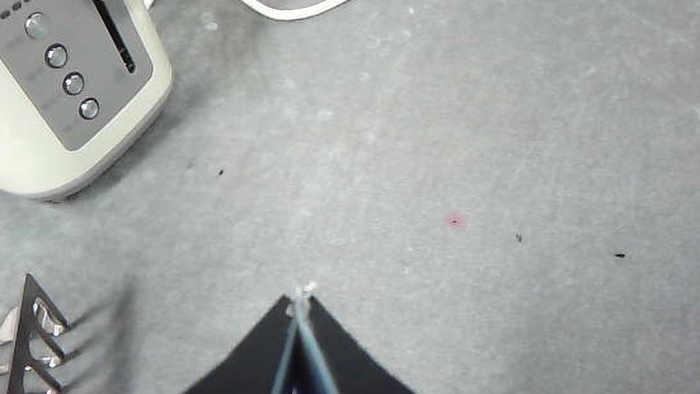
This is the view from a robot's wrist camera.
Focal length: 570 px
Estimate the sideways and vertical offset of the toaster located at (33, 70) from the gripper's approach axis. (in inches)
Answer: 6 inches left / 1 inch up.
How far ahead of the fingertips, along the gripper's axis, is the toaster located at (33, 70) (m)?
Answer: 0.20 metres.
